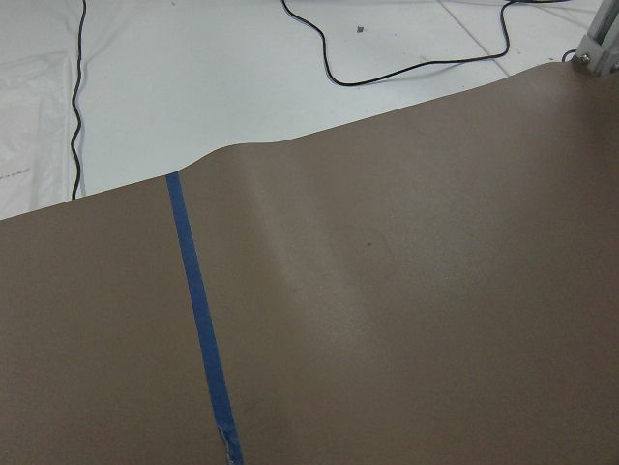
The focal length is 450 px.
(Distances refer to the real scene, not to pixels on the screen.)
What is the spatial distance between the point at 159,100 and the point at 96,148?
0.330 ft

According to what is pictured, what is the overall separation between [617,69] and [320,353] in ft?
1.16

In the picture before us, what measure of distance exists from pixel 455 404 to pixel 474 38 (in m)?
0.52

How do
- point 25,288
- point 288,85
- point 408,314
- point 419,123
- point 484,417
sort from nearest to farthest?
point 484,417
point 408,314
point 25,288
point 419,123
point 288,85

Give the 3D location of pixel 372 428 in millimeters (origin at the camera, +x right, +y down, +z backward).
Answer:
(35, 106, -247)

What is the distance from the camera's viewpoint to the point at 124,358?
277 millimetres

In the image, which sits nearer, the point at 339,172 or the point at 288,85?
the point at 339,172

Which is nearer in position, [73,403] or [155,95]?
[73,403]

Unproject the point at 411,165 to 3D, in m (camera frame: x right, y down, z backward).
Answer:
(0.079, -0.054, -0.349)

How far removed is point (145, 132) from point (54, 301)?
291 millimetres

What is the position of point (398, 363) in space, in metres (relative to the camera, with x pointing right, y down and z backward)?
(0.053, 0.076, -0.266)

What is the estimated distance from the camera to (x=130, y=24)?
66.2 cm

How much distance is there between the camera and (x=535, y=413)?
0.810ft

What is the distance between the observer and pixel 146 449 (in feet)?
0.81

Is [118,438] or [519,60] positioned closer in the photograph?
[118,438]

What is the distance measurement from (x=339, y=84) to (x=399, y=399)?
0.42 metres

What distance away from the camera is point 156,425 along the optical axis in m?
0.25

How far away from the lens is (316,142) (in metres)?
0.37

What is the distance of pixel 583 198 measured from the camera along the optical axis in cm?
32.4

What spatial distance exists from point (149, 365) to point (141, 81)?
0.44m

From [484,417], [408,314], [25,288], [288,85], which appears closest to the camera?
[484,417]

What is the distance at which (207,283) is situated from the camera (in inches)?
11.88

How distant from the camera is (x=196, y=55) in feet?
2.02
